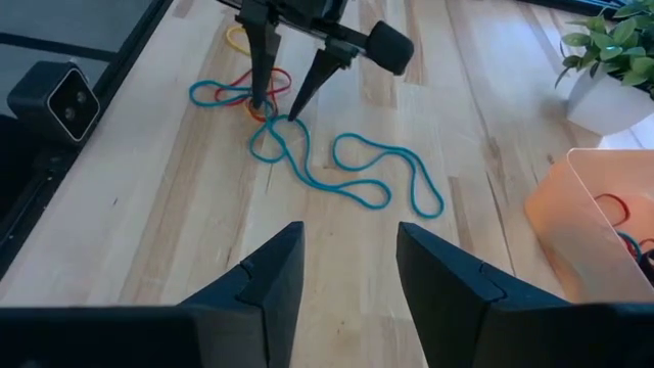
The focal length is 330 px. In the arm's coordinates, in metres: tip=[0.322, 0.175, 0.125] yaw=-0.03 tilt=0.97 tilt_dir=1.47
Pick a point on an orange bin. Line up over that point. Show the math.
Orange bin: at (594, 264)
Spot straight below the gripper: (317, 327)
Error right in the image ≈ 0.201 m
Error up in the image ≈ 0.042 m
Image right, in the arm's axes = (cos(yaw), sin(yaw)) = (cos(-0.03), sin(-0.03)) = (1.000, -0.030)
Image up, in the arm's axes = (-sin(yaw), cos(yaw)) = (0.030, 1.000)
Move = error right × image right + error up × image up = 0.201 × (1.000, -0.030) + 0.042 × (0.030, 1.000) = (0.202, 0.036) m
Target = tip + move = (0.322, 0.175) + (0.202, 0.036) = (0.524, 0.211) m
Length of the move = √(0.202² + 0.036²) = 0.205 m
Lined up to begin with (within 0.02 m)? 0.205 ≥ 0.02, so no
